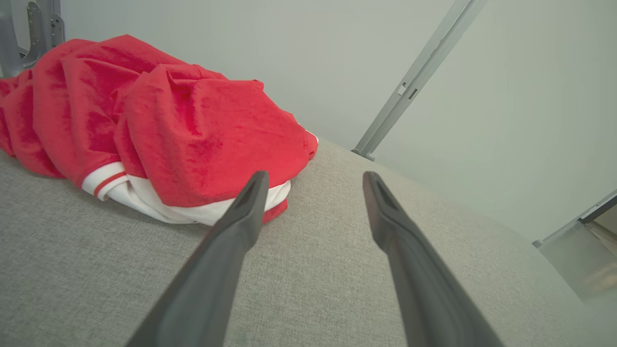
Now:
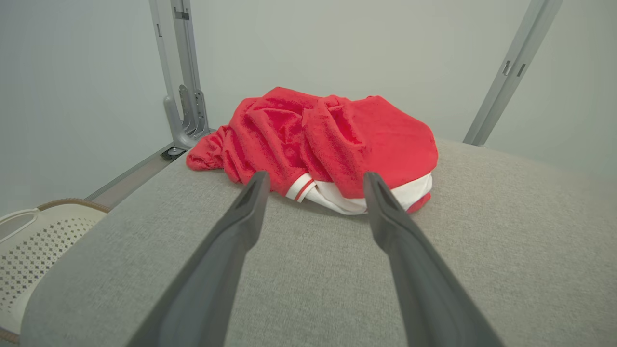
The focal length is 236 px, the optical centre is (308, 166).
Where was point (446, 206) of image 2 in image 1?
[302, 219]
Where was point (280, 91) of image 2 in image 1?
[128, 42]
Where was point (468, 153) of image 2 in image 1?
[347, 162]
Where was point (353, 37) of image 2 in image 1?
[269, 12]
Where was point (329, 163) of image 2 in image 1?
[146, 154]
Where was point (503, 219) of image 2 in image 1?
[353, 237]
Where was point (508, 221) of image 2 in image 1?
[357, 240]
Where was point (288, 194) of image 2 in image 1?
[84, 188]
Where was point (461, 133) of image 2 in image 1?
[354, 140]
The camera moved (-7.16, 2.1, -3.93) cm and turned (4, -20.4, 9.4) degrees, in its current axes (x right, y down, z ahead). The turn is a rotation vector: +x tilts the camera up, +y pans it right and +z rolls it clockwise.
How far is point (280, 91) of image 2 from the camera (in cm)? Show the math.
Match in image 1: (128, 42)
Lens distortion: too large to triangulate
Depth by eye ≈ 35.0 cm
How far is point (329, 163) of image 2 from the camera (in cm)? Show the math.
Match in image 1: (146, 154)
Lens distortion: small
With the camera's turn undone = (146, 154) rotated by (-4, 20.4, -9.4) degrees = (250, 188)
Parallax in x = 250 - 329 = -79 px
Pixels from centre = 250 - 308 = -58 px
Depth = (focal length × move right - pixels from centre × move ahead) / parallax = (236 × (-7.16) - (-58) × (-3.93)) / (-79) = (-1689.76 - 227.94) / (-79) = -1917.7 / (-79) = 24.3 cm
